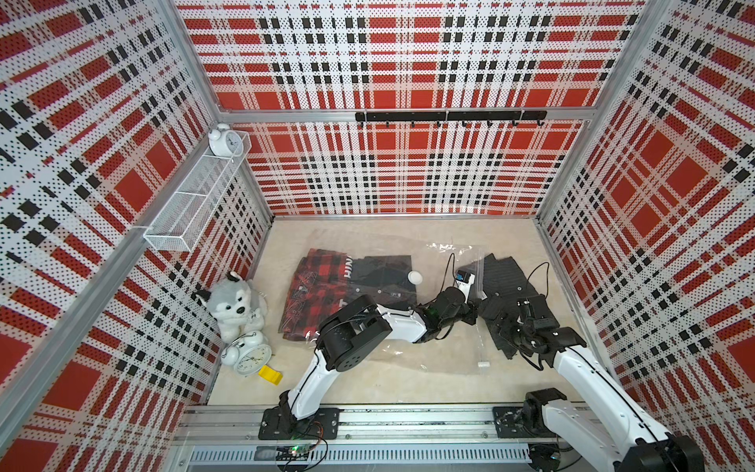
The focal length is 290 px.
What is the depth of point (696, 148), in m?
0.637
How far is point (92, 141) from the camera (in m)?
0.548
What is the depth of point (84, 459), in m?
0.522
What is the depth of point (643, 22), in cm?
73.1
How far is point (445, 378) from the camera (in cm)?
82.5
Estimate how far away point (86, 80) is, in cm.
53.6
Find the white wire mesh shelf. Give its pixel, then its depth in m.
(177, 227), 0.693 m
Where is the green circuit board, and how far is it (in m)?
(300, 450), 0.706 m
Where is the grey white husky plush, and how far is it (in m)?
(238, 308), 0.784 m
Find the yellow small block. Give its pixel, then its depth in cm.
(275, 377), 80.8 cm
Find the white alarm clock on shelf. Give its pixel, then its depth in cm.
(223, 141), 81.0 cm
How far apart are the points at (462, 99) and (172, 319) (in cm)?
102.5
